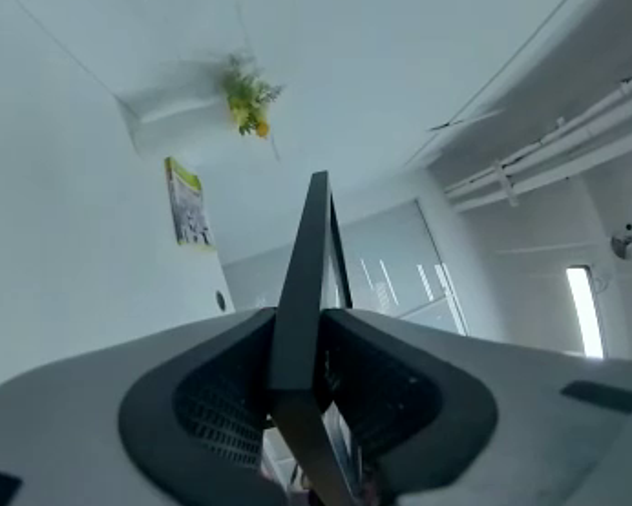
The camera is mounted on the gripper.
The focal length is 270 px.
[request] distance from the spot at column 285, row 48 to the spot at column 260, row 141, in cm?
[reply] 45.3 cm
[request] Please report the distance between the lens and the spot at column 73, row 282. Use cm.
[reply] 31.3 cm
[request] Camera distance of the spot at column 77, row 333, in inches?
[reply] 11.8 in
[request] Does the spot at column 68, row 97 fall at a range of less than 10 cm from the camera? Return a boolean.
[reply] false
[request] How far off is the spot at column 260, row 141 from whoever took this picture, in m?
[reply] 0.929 m
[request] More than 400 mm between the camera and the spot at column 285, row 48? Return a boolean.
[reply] true
